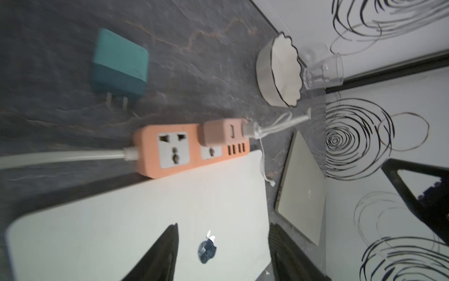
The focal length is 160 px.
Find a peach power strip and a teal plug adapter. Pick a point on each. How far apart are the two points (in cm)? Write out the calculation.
Peach power strip: pixel (172, 152), depth ~ 16.5 cm
Teal plug adapter: pixel (120, 57), depth ~ 14.0 cm
Offset in the image plane ~ 8.9 cm
Depth offset = 16.5 - 14.0 = 2.5 cm
Distance = sqrt(offset in the image plane**2 + depth offset**2) = sqrt(8.9**2 + 2.5**2) = 9.2 cm
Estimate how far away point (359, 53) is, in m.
0.506
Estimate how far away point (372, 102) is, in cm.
59.4
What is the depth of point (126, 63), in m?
0.142
